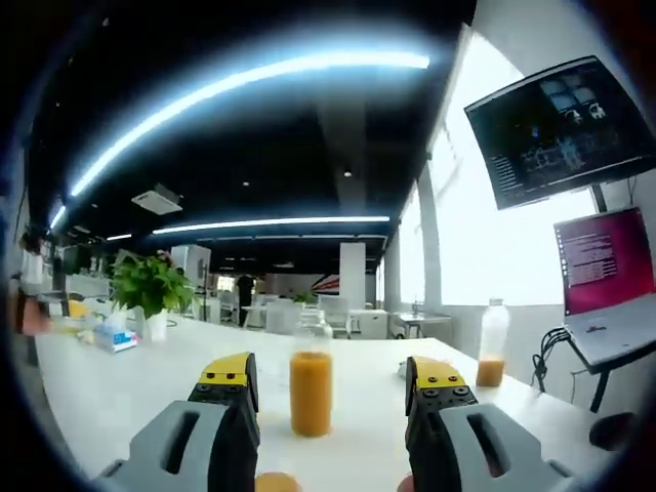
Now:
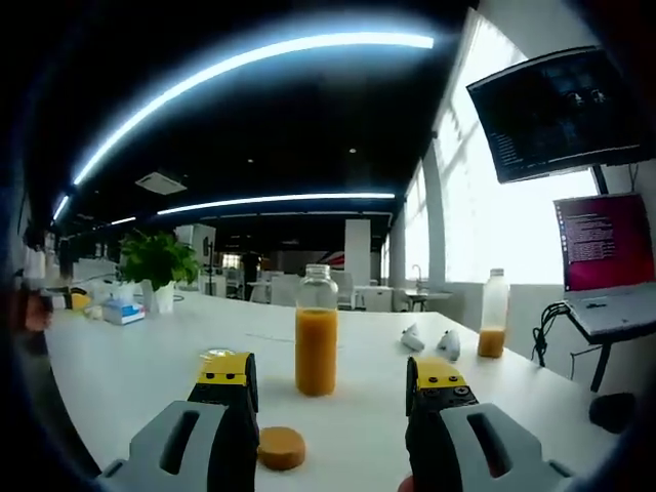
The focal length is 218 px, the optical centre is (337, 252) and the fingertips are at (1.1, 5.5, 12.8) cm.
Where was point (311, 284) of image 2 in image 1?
[305, 328]
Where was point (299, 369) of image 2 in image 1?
[294, 410]
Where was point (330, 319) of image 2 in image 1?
[325, 362]
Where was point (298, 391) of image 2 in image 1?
[293, 431]
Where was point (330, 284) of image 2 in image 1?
[324, 328]
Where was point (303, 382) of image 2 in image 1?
[299, 422]
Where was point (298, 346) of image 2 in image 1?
[293, 387]
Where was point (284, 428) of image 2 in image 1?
[279, 473]
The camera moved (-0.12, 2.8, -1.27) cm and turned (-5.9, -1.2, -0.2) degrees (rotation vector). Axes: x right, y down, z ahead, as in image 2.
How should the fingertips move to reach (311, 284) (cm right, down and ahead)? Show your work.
Same point in image 1: (305, 328)
Lens distortion: too large to triangulate
Estimated depth ≈ 31.7 cm
Right of the camera = (x - centre x) · depth / focal length = (311 - 337) · 31.7 / 218 = -3.8 cm
Down from the camera = (y - centre y) · depth / focal length = (284 - 252) · 31.7 / 218 = 4.7 cm
From the fingertips = (right, down, depth) - fingertips = (-3.8, 4.7, 31.7) - (1.1, 5.5, 12.8) = (-4.9, -0.8, 18.9) cm
Between the fingers? no
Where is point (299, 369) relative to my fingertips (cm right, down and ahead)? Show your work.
Same point in image 1: (294, 410)
Lens distortion: too large to triangulate
Estimated depth ≈ 30.4 cm
Right of the camera ≈ -5.9 cm
Down from the camera ≈ 18.4 cm
From the fingertips = (right, down, depth) - fingertips = (-5.9, 18.4, 30.4) - (1.1, 5.5, 12.8) = (-7.0, 12.9, 17.6) cm
Between the fingers? no
